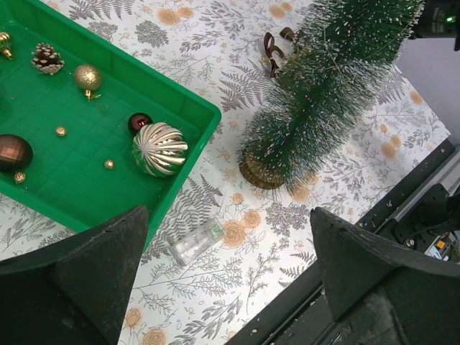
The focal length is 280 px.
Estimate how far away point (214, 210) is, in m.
0.433
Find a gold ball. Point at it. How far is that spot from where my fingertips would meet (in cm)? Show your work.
Where the fingertips would meet: at (227, 211), depth ≈ 14.9 cm
Gold ball: at (88, 77), depth ≈ 40.5 cm
Ahead = object depth - fingertip depth = 40.5 - 14.9 = 25.6 cm
Right of the fingertips ≈ -20.5 cm
Down from the fingertips ≈ -16.2 cm
Distance = √(ahead² + right² + down²) = √(25.6² + (-20.5)² + (-16.2)²) = 36.6 cm
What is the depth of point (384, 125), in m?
0.630
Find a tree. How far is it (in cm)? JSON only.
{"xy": [347, 42], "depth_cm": 25.7}
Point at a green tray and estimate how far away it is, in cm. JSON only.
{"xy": [69, 186], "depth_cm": 37.6}
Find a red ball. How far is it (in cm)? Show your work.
Position in the image: (138, 120)
Edges: (128, 128), (147, 115)
Size in the image = √((147 - 128)² + (128 - 115)²) = 23 px
Physical size ≈ 3.3 cm
Distance from the camera = focal length · physical size / size in the image = 280 · 3.3 / 23 = 40.2 cm
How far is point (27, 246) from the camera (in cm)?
34.0
